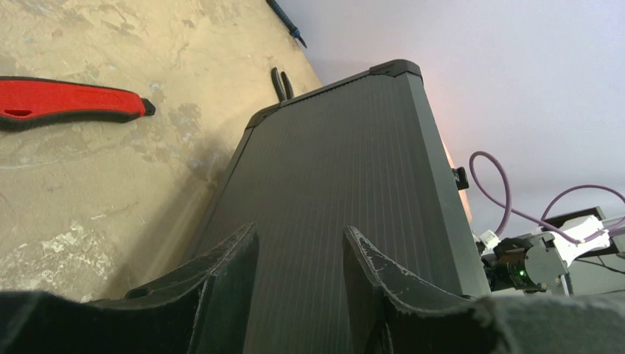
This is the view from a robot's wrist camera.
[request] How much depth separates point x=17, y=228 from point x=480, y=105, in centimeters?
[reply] 62.3 centimetres
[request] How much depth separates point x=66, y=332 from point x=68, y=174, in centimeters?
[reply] 22.3 centimetres
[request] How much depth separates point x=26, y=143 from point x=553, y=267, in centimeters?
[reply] 18.1 centimetres
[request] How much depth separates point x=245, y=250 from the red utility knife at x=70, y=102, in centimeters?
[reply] 14.6 centimetres
